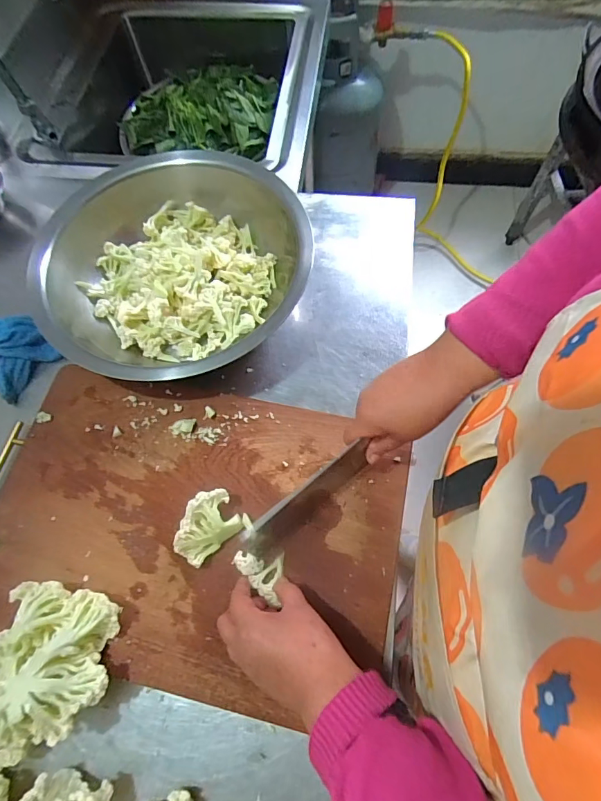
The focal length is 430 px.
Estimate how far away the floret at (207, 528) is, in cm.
47.4
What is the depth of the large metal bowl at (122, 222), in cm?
61.1
